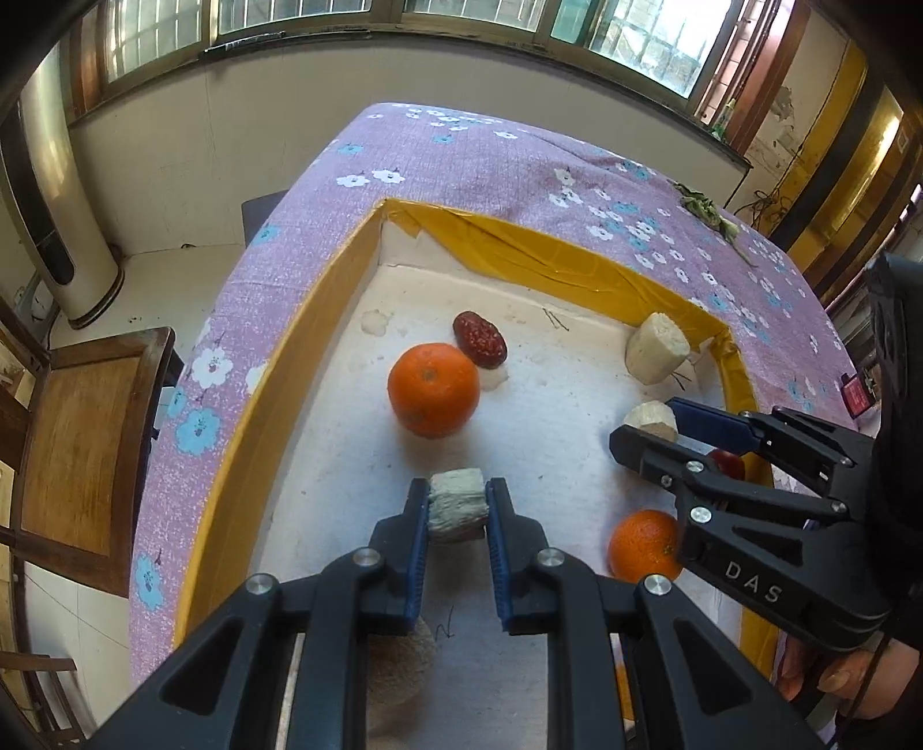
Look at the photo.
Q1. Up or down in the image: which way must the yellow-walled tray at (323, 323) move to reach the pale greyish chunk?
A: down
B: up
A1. A

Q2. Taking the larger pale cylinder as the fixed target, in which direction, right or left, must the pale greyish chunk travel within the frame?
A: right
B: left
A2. A

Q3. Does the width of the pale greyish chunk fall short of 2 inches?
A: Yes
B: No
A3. A

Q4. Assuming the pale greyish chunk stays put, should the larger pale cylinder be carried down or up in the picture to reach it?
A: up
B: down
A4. B

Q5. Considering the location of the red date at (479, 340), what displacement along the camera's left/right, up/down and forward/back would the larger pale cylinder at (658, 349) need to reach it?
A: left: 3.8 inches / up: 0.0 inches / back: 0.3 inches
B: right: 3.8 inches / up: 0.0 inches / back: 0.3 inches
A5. A

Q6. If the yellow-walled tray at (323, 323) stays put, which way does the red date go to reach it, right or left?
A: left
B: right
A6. A

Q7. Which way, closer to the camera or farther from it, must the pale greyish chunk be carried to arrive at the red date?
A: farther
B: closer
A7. A

